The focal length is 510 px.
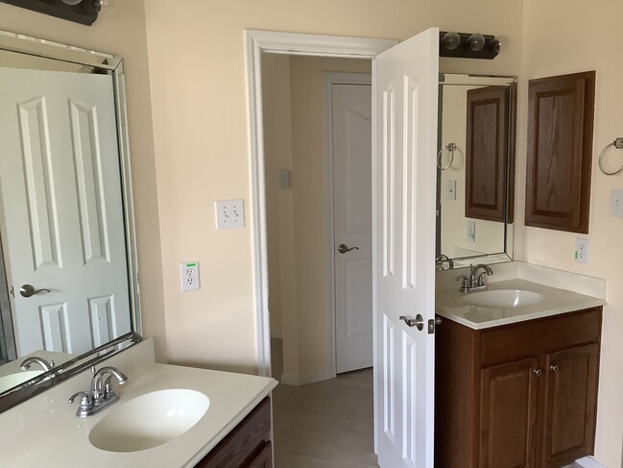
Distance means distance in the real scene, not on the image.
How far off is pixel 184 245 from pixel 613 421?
7.14ft

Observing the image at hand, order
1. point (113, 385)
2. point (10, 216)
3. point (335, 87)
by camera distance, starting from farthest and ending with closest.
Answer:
point (335, 87) → point (113, 385) → point (10, 216)

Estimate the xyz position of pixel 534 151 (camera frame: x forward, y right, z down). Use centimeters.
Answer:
(269, 118, -44)

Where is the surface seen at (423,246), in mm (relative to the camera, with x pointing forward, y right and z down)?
(1997, 443, 49)

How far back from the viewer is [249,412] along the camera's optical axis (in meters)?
1.67

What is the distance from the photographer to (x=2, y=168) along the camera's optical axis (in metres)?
1.43

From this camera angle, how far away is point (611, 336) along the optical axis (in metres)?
2.41

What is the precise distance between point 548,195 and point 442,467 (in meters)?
1.47

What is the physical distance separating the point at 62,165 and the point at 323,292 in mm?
2266

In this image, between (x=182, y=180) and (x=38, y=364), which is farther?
(x=182, y=180)

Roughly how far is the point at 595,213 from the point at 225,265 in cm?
177

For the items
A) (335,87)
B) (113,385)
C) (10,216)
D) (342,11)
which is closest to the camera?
(10,216)

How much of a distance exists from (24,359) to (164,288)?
2.15 ft

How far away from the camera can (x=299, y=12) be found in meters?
2.19

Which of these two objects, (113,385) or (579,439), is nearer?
(113,385)

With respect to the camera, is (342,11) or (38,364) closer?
(38,364)

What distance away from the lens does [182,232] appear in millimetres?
2090

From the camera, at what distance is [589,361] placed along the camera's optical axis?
2.46 m

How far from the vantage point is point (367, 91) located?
3.64 m

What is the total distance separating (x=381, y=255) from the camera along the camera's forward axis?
2496 mm

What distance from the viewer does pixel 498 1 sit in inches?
103

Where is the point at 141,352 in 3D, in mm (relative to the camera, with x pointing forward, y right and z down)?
(1956, -657, 456)

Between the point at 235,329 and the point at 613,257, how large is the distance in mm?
1781
